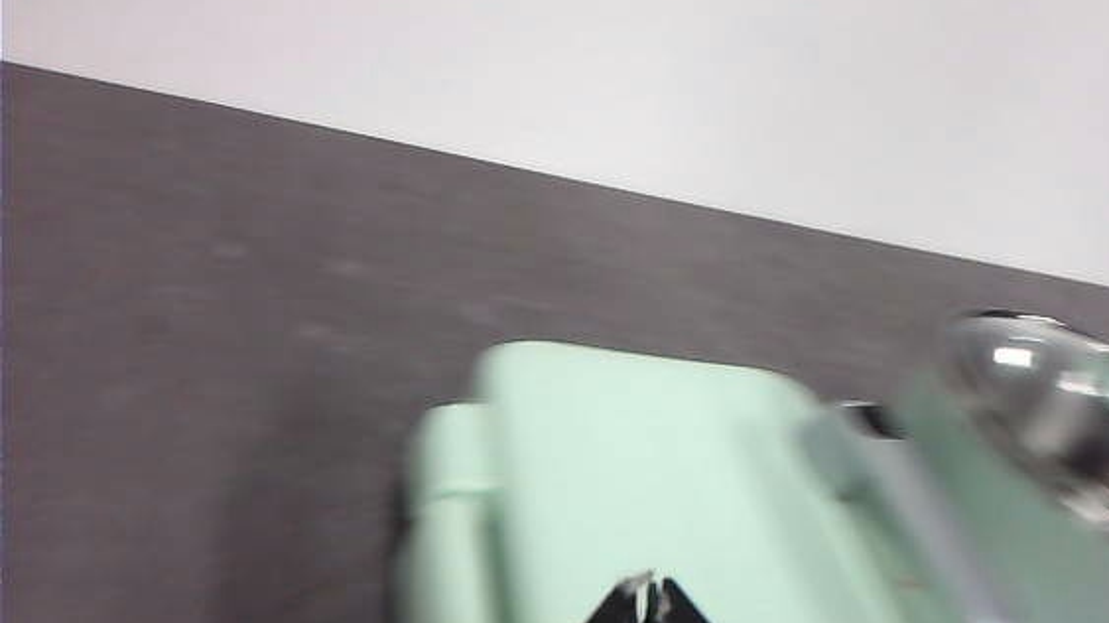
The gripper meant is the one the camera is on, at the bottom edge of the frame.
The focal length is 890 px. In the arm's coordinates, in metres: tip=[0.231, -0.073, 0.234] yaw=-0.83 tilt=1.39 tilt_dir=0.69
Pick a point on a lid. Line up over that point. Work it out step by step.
Lid: pixel (1100, 418)
Going straight down, the gripper lands: below the image
Error right in the image ≈ 0.219 m
Error up in the image ≈ 0.232 m
Image right, in the arm's axes = (cos(yaw), sin(yaw)) = (cos(-0.83), sin(-0.83)) = (0.675, -0.738)
Image up, in the arm's axes = (-sin(yaw), cos(yaw)) = (0.738, 0.675)
Move = error right * image right + error up * image up = 0.219 * (0.675, -0.738) + 0.232 * (0.738, 0.675) = (0.319, -0.005) m
New position = tip + move = (0.231, -0.073) + (0.319, -0.005) = (0.550, -0.078) m
Length of the move = sqrt(0.319^2 + (-0.005)^2) = 0.319 m
Already lined up (within 0.02 m)? 0.319 >= 0.02, so no
